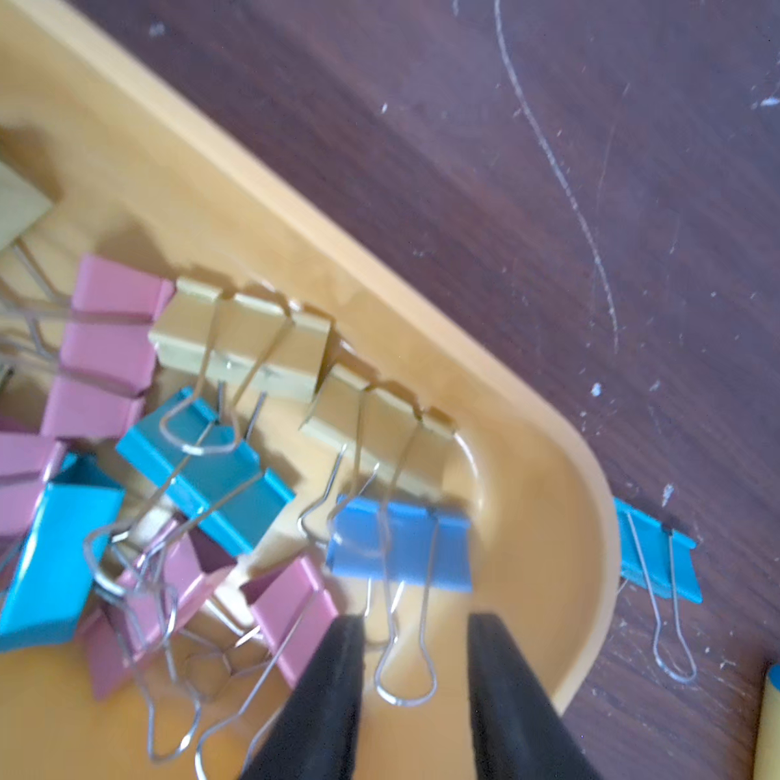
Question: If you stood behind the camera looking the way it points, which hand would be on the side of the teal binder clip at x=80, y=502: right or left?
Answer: left

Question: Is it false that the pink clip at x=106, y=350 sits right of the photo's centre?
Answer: yes

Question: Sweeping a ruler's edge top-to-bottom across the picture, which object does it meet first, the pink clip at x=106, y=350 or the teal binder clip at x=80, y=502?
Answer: the pink clip

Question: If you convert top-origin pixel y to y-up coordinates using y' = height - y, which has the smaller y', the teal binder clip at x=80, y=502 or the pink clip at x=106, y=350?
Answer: the teal binder clip

